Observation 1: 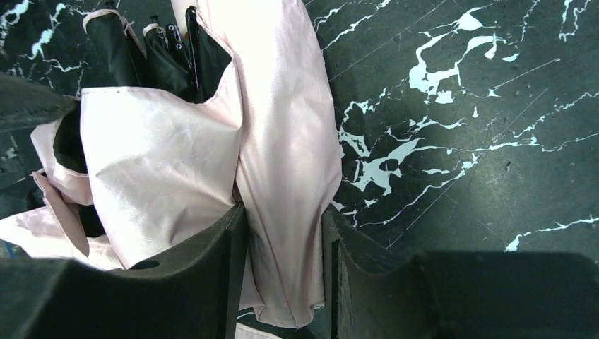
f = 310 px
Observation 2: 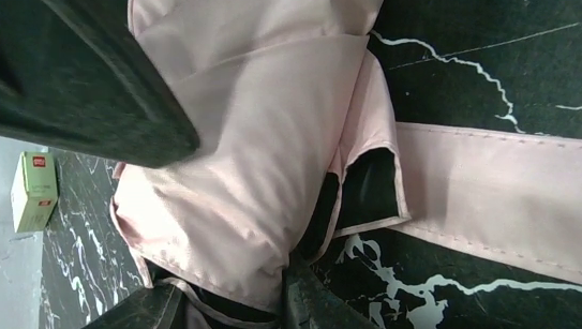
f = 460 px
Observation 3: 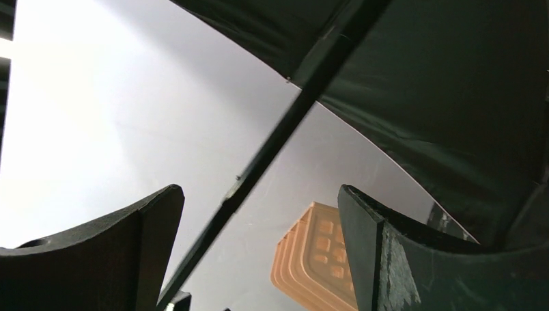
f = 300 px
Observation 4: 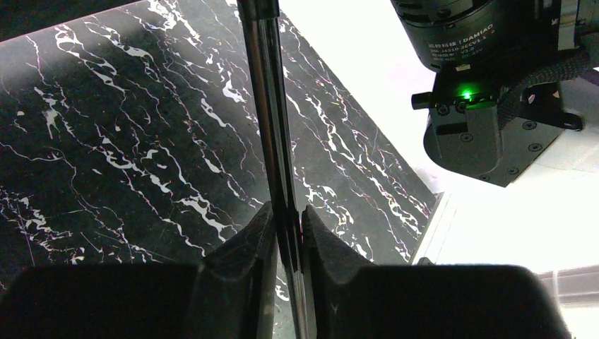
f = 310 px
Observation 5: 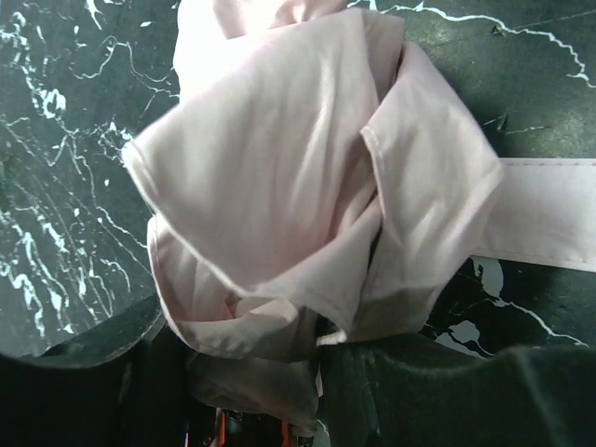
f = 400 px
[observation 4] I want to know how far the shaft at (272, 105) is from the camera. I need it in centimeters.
9.7 centimetres
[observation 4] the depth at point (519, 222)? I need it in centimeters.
62.7 centimetres
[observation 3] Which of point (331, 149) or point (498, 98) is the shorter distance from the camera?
point (498, 98)
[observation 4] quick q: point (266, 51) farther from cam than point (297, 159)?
no
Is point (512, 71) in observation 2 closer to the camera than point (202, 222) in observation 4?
yes
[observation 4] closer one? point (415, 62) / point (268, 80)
point (268, 80)
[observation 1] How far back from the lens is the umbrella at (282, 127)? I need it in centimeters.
12.2 centimetres
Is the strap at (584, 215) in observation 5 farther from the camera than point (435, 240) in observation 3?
yes
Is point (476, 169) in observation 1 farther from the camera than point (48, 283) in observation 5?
no
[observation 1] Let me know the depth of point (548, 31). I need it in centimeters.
12.9 centimetres
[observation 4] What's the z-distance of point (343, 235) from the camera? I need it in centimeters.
48.8 centimetres
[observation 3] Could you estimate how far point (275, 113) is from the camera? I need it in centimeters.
63.6 centimetres
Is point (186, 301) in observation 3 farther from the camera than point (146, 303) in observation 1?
yes
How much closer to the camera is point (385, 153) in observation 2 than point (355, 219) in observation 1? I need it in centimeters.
4.5 centimetres
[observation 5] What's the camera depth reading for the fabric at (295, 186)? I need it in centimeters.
8.0 centimetres
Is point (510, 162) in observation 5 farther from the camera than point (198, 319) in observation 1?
yes
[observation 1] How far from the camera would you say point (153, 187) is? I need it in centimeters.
11.1 centimetres
